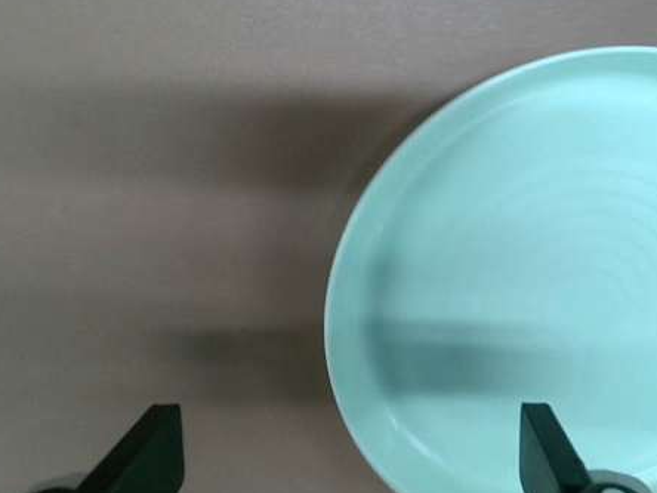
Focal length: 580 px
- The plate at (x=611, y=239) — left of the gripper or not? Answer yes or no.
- no
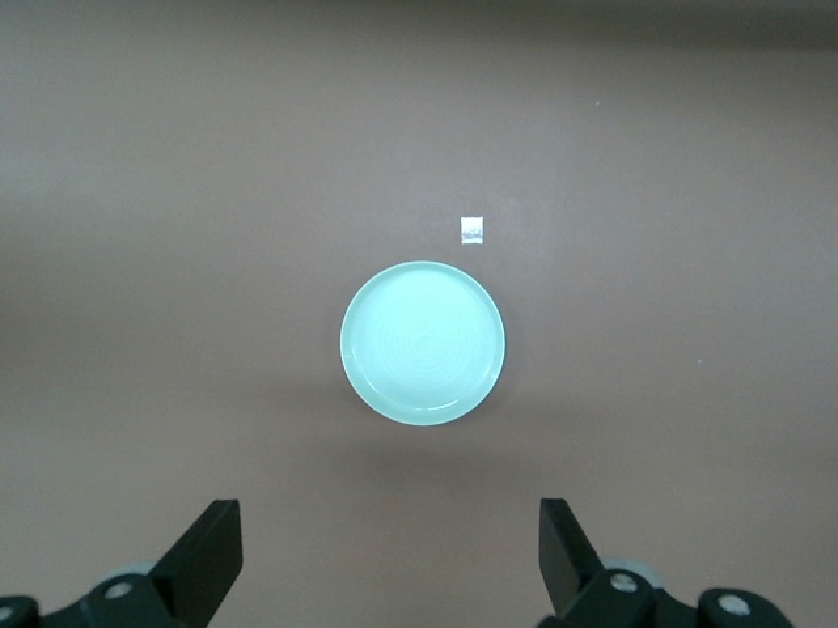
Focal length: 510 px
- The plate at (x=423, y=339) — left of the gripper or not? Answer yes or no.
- no
